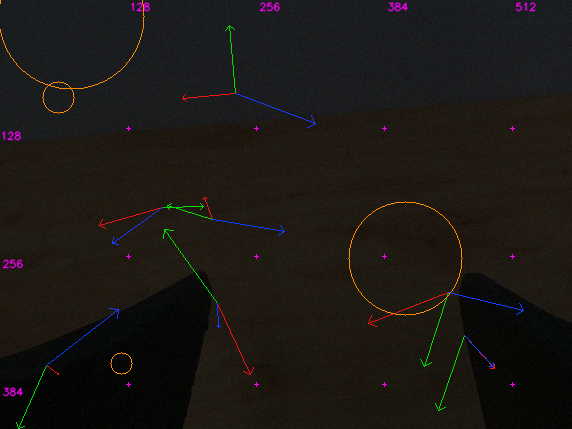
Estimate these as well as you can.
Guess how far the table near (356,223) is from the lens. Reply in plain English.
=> 38.9 centimeters, roughly.
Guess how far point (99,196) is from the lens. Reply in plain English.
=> Around 42.2 centimeters.
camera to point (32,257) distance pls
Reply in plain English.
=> Roughly 39.2 centimeters from the viewpoint.
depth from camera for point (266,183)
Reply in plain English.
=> Close to 41.9 centimeters.
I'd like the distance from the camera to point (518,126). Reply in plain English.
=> Estimated at 43.8 centimeters.
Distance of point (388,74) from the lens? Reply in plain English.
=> Its depth is about 43.1 centimeters.
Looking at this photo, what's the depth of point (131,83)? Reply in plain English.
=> Around 42.4 centimeters.
